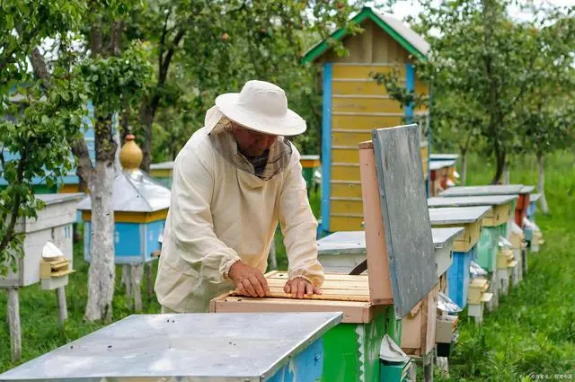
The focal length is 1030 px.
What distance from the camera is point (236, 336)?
2773 millimetres

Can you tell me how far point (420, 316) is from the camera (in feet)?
14.0

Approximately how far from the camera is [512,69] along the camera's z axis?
9.98 m

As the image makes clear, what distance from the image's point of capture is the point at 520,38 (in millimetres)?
9969

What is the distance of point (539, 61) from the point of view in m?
10.5

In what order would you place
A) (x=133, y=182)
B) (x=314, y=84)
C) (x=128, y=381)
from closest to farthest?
(x=128, y=381) < (x=133, y=182) < (x=314, y=84)

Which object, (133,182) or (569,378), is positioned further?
(133,182)

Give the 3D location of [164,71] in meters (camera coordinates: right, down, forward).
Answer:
(-1.12, -1.09, 9.36)

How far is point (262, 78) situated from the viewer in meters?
9.47

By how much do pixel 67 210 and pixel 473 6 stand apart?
4.73m

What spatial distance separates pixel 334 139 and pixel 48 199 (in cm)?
462

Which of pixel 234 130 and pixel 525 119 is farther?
pixel 525 119

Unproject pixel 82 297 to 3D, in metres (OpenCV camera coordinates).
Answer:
(-1.73, 0.90, 8.66)

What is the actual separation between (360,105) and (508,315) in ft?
12.1

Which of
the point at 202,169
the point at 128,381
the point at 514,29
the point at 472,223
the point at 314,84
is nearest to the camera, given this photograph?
the point at 128,381

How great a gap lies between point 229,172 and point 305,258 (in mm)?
429

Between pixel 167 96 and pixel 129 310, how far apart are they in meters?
2.41

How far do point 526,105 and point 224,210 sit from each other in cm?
849

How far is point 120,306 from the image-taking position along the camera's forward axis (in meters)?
7.85

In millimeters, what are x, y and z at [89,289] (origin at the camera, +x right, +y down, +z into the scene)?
(-1450, 723, 7523)

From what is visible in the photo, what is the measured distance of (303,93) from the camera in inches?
555

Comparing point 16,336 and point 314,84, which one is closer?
point 16,336

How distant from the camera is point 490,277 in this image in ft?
26.0
